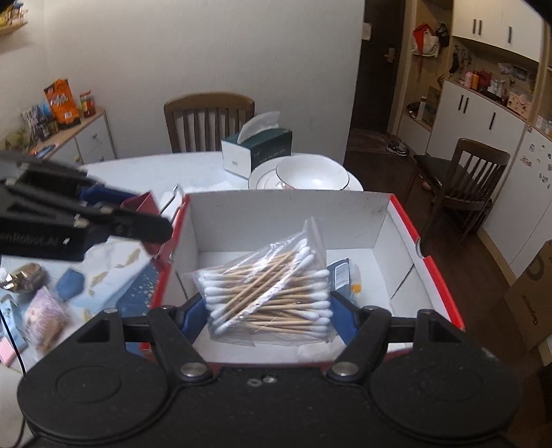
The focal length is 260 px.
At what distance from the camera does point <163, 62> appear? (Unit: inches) about 36.3 in
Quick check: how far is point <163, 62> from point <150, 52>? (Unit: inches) about 3.5 in
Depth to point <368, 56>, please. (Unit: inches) about 84.4 in
